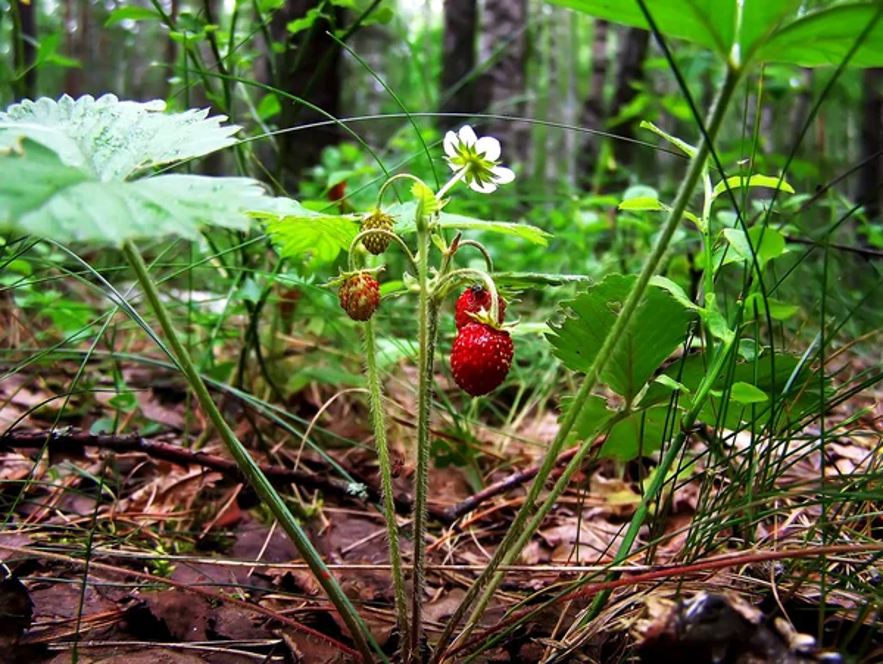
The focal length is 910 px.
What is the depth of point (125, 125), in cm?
17.2
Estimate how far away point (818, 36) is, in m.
0.15
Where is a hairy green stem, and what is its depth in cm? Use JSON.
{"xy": [386, 474], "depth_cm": 18.7}
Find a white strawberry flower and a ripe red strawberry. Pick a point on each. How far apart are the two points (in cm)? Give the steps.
White strawberry flower: at (476, 159), depth ~ 18.3 cm
Ripe red strawberry: at (480, 358), depth ~ 17.0 cm
Offset across the image ~ 4.0 cm
Depth offset = 18.3 - 17.0 = 1.3 cm
Straight-line distance = sqrt(offset across the image**2 + depth offset**2) = sqrt(4.0**2 + 1.3**2) = 4.2 cm
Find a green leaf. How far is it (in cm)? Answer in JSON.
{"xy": [752, 376], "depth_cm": 19.2}
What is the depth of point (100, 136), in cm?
17.0
